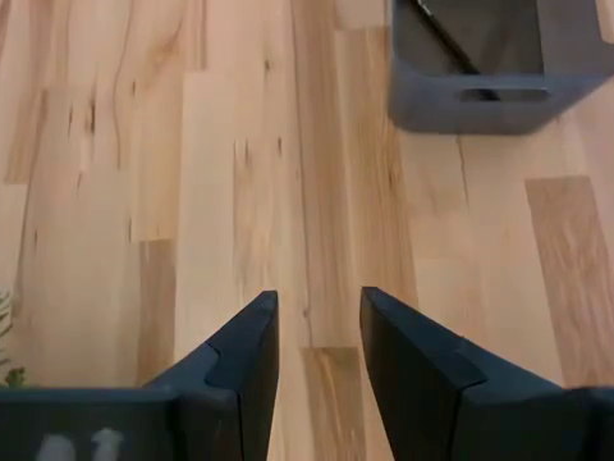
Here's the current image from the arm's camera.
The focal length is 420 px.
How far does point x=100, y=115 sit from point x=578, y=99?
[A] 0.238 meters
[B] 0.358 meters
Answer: B
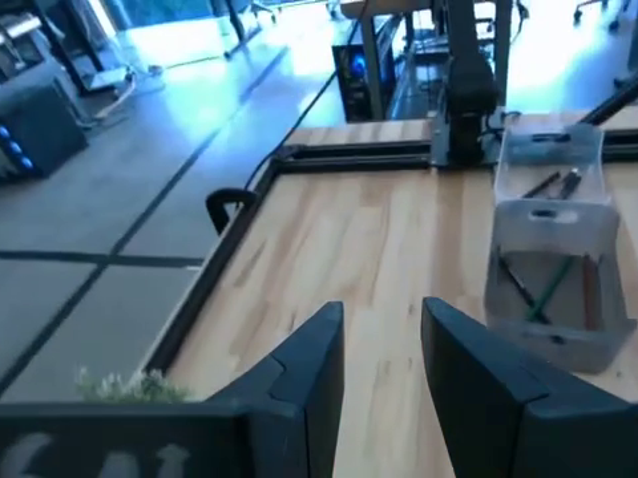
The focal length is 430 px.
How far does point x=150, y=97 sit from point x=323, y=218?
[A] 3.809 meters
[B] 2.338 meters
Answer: A
